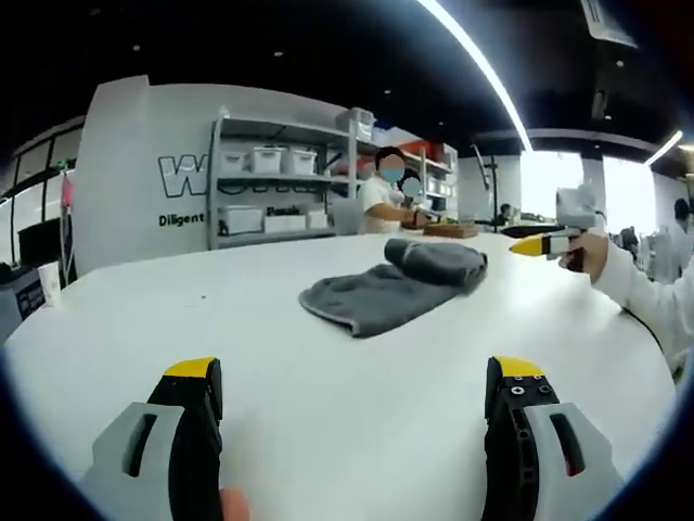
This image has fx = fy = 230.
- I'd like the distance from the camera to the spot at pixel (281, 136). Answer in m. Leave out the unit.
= 2.328
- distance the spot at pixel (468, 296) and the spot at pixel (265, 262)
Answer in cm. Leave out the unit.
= 49.2
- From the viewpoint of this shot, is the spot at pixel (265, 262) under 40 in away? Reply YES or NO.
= YES
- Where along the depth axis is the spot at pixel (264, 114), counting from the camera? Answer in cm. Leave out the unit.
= 230.7
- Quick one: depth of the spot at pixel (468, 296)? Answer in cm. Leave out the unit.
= 31.0
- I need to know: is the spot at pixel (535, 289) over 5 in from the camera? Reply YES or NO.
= YES
